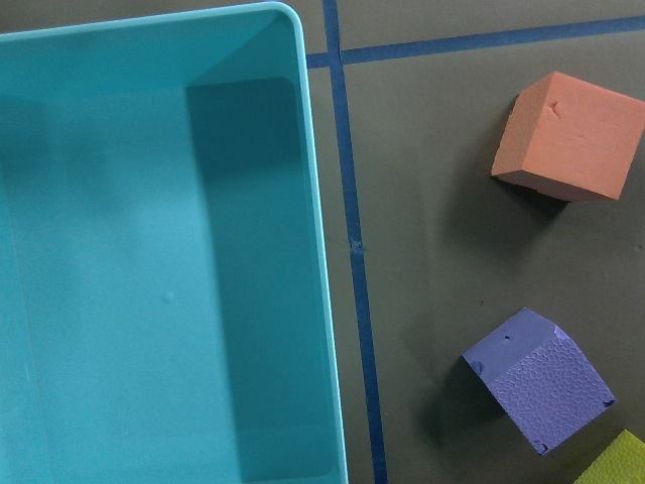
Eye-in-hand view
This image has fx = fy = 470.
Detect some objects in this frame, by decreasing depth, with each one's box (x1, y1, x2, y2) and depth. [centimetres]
teal plastic bin: [0, 3, 347, 484]; 35.5 cm
yellow foam block: [574, 431, 645, 484]; 34.1 cm
purple foam block: [463, 309, 616, 455]; 29.7 cm
orange foam block: [492, 73, 645, 202]; 28.3 cm

